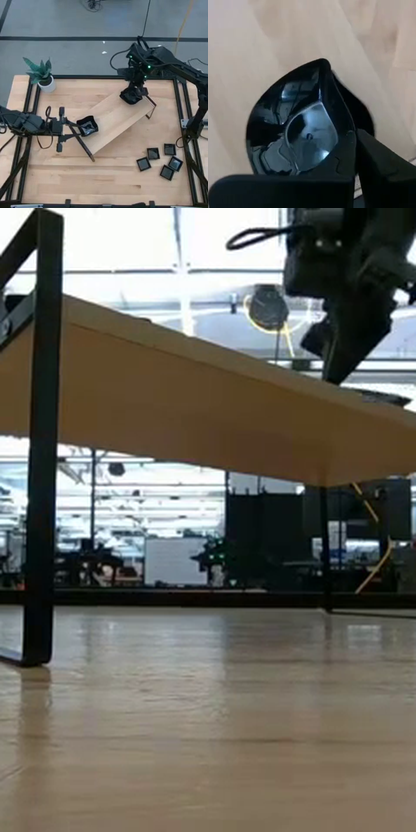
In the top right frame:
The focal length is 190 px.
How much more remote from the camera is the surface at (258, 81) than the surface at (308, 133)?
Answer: 0.050 m.
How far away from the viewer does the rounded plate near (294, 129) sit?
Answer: 0.142 m.
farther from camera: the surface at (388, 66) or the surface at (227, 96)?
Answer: The surface at (388, 66).
